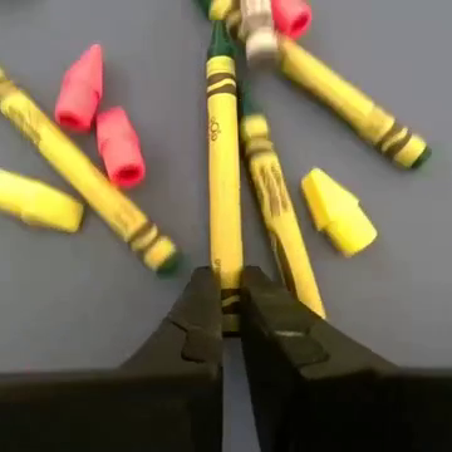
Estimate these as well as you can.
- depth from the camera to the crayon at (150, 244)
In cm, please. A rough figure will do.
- 11 cm.
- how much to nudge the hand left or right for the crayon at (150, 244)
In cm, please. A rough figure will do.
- Left by 2 cm.
